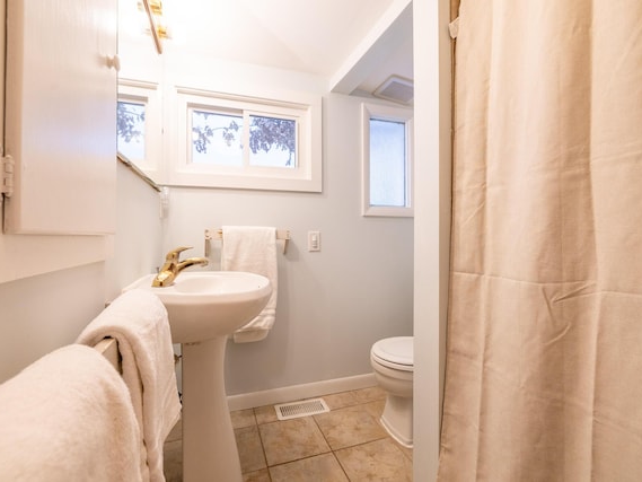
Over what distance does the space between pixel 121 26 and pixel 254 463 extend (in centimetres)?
185

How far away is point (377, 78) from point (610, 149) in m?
1.46

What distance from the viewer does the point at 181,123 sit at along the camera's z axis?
1.47m

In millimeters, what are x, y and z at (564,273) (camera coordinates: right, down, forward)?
(519, 70, 594)

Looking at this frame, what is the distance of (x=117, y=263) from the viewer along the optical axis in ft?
2.58

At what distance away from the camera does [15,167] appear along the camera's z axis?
0.31m

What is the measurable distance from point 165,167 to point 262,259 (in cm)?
71

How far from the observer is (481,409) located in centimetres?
71

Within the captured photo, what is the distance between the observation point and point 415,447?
91 centimetres

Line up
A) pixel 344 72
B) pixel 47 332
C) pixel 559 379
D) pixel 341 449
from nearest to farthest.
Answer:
pixel 47 332, pixel 559 379, pixel 341 449, pixel 344 72

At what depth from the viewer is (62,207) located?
0.41 meters

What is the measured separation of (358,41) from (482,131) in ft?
3.53

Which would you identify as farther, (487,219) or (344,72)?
(344,72)

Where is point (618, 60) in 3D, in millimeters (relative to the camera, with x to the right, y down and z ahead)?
(543, -330, 512)

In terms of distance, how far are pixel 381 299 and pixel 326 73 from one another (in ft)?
5.03

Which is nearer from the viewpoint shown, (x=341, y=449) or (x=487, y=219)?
(x=487, y=219)

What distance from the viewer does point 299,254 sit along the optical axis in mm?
1692

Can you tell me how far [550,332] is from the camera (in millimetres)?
601

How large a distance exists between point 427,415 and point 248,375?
1080 millimetres

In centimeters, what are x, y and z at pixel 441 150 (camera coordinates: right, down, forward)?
(36, -27, 82)

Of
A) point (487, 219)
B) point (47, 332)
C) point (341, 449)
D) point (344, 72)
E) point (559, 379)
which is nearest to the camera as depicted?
point (47, 332)

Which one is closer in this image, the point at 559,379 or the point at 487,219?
the point at 559,379

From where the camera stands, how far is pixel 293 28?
1.38 meters
